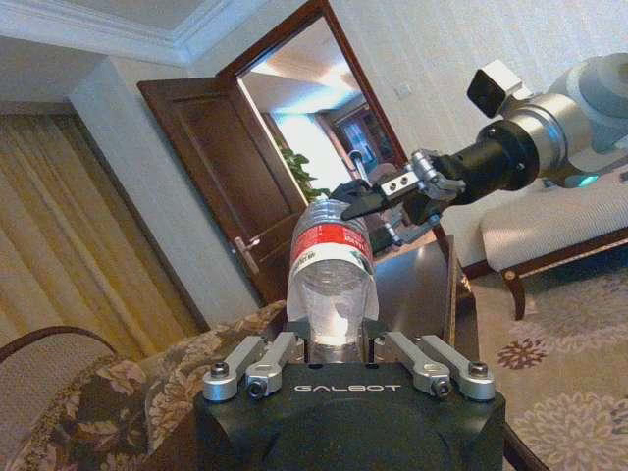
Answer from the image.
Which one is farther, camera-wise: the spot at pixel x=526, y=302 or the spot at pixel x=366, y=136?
the spot at pixel x=366, y=136
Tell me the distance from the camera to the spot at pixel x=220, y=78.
2.67 m
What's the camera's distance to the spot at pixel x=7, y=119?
2.40 m
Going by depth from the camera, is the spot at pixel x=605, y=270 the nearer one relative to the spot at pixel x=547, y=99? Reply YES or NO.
NO
